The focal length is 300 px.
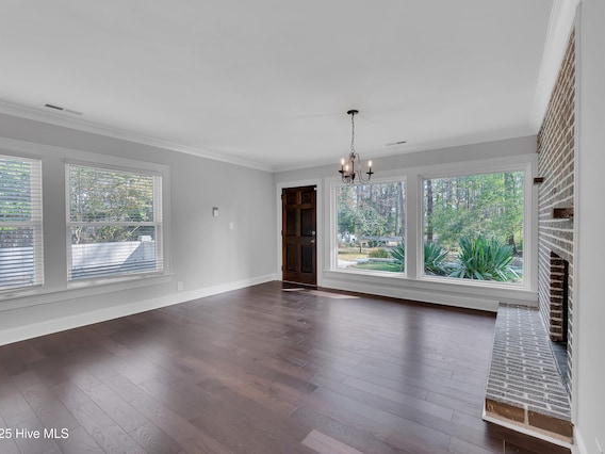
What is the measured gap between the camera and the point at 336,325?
380 cm

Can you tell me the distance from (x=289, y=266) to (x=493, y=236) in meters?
3.98

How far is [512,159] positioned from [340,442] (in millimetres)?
4248

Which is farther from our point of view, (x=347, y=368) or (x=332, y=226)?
(x=332, y=226)

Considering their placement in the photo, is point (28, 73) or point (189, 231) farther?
point (189, 231)

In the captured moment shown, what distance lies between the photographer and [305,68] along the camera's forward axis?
251 cm

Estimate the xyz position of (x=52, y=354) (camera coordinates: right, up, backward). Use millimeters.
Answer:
(-2487, -1271, -3105)

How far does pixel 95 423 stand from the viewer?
2.02 m

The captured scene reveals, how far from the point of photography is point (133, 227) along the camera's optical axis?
14.8 feet

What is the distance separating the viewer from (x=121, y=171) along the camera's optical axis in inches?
171

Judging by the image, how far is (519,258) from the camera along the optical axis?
4194 mm

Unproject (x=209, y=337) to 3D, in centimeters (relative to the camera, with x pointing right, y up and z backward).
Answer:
(-106, -127, -349)

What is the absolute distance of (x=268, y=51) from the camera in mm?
2288

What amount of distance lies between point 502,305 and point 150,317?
491cm

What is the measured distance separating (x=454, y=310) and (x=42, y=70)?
17.7ft

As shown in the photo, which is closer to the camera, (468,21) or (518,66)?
(468,21)

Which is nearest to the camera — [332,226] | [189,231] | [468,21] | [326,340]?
[468,21]

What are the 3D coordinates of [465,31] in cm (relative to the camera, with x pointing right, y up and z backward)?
(111, 132, -200)

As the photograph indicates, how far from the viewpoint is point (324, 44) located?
2.18m

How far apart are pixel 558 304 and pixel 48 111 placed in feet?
18.6

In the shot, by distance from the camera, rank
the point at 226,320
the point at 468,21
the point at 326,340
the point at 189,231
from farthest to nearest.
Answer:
the point at 189,231 > the point at 226,320 > the point at 326,340 > the point at 468,21

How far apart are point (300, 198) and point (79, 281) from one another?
3.98 meters

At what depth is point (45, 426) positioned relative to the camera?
2008 mm
